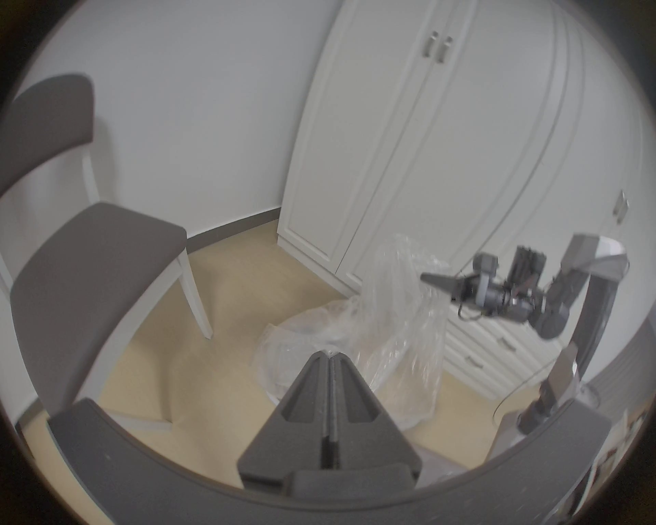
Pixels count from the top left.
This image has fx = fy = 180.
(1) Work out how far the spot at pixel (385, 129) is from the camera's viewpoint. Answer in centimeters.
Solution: 46.5
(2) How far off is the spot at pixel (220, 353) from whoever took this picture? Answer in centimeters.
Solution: 50.2
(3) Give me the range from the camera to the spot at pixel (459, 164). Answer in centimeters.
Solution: 40.0
